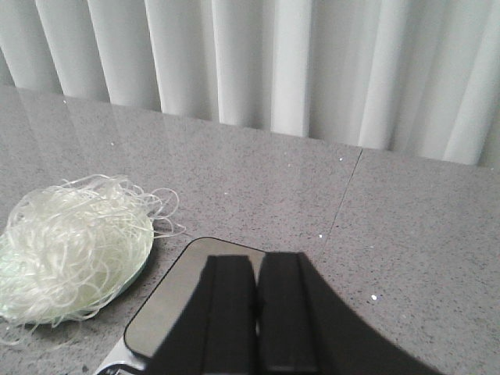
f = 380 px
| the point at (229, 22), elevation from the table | 170 mm |
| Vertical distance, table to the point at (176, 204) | 0 mm |
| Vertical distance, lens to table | 327 mm |
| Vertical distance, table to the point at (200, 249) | 35 mm |
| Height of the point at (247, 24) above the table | 166 mm |
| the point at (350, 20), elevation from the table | 184 mm |
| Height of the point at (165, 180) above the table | 0 mm |
